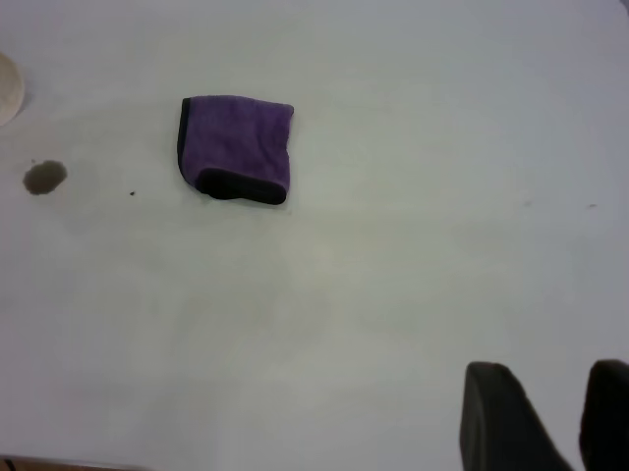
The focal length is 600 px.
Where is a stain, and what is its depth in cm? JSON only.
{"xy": [46, 176], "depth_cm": 57.6}
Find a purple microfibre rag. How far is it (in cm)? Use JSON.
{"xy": [232, 154], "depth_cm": 58.2}
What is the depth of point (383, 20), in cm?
68.6
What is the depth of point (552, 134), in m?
0.601
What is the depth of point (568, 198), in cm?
56.2
